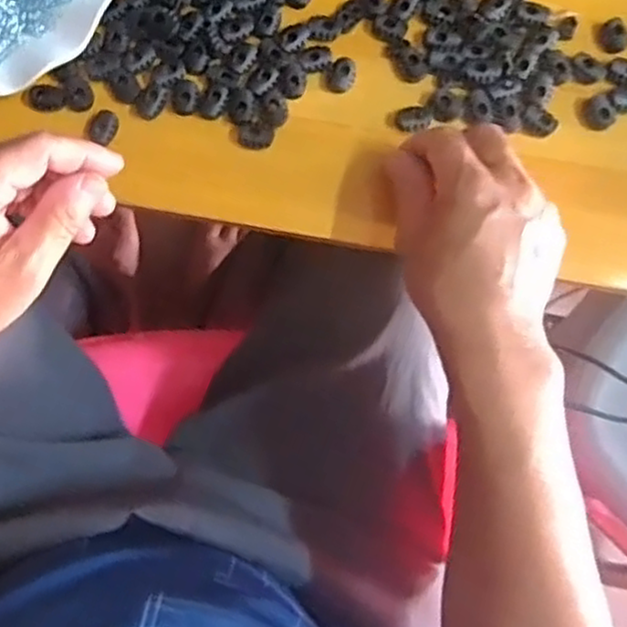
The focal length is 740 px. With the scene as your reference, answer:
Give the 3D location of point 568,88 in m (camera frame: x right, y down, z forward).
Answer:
(0.159, -0.146, 0.482)

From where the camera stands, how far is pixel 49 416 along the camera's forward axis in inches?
19.99

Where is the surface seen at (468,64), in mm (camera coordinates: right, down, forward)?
(96, -160, 469)

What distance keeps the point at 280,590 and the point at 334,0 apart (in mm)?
360

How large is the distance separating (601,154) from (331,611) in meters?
0.334

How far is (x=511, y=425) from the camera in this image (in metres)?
0.387

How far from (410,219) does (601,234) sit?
14.7cm

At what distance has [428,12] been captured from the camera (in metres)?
0.470

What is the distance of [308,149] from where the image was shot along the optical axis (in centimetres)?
45.8

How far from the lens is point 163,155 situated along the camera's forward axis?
437 millimetres

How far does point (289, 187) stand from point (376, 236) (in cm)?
6.1

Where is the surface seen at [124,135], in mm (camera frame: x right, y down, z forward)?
(-117, -111, 432)

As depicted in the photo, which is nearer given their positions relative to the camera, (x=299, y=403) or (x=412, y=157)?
(x=412, y=157)

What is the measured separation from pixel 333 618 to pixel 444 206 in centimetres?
27.1

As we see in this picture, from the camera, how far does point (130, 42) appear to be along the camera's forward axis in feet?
1.430

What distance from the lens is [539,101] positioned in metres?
0.477

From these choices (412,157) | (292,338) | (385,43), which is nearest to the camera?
(412,157)

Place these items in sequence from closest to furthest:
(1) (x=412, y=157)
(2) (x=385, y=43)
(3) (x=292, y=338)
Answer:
(1) (x=412, y=157) → (2) (x=385, y=43) → (3) (x=292, y=338)

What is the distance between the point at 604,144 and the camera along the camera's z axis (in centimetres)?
48.9

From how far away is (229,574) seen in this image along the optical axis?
42.7 centimetres

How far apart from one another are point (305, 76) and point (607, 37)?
0.200 m
